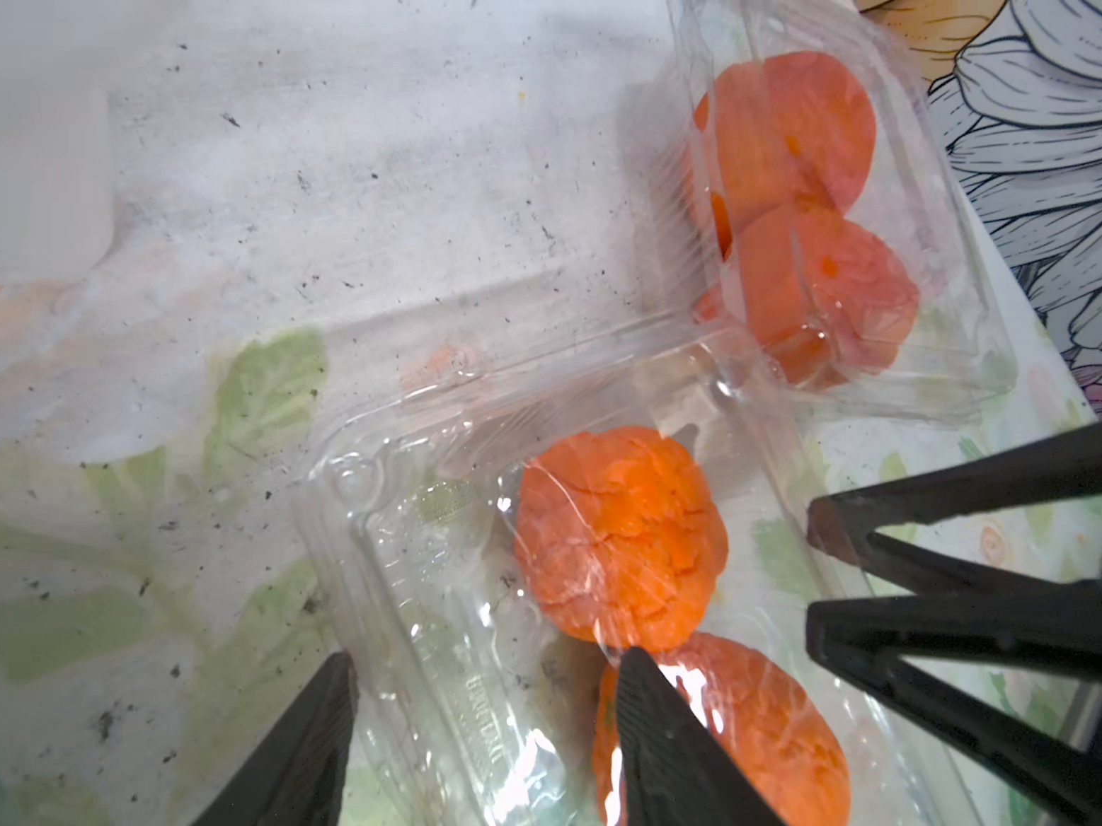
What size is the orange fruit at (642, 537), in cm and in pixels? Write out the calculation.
Actual size ≈ 6.7 cm
Opposite edges: (516, 529), (727, 544)
Size in pixels = sqrt((727 - 516)^2 + (544 - 529)^2) = 212 px
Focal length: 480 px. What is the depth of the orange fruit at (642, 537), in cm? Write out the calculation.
Distance = focal length * actual size / size in pixels = 480 * 6.7 / 212 = 15.2 cm
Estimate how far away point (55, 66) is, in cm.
14.7
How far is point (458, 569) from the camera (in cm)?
15.5
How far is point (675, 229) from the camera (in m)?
0.228
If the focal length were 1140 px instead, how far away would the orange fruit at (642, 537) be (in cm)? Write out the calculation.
Distance = focal length * actual size / size in pixels = 1140 * 6.7 / 212 = 36.0 cm
